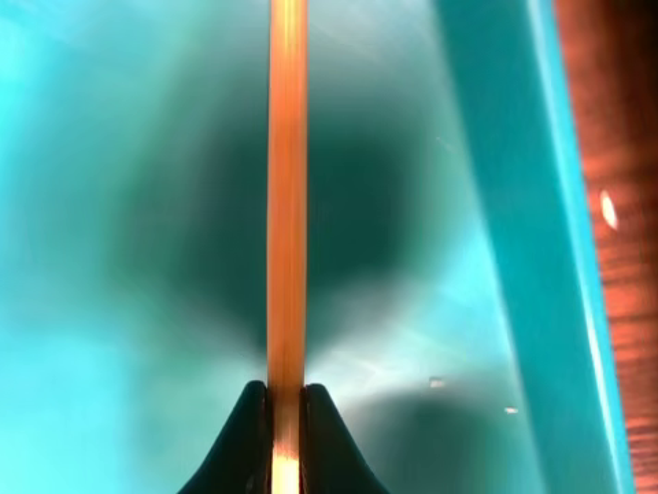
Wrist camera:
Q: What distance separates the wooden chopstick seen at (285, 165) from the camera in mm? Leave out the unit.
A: 94
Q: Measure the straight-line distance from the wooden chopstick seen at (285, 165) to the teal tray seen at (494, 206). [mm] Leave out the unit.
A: 45
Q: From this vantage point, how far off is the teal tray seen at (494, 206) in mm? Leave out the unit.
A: 98
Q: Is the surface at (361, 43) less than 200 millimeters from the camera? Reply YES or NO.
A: YES.
